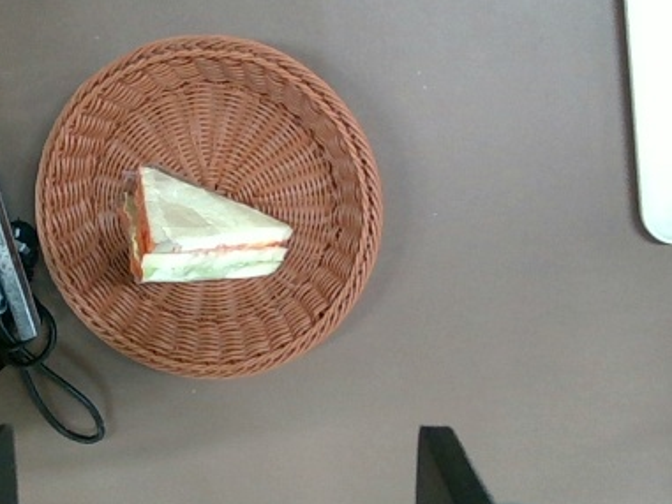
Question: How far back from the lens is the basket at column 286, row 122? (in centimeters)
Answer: 58.7

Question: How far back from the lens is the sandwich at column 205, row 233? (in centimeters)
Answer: 52.6

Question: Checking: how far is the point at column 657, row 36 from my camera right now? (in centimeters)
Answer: 60.1

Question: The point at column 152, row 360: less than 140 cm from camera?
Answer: yes

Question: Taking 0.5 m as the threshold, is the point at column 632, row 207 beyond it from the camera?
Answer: yes

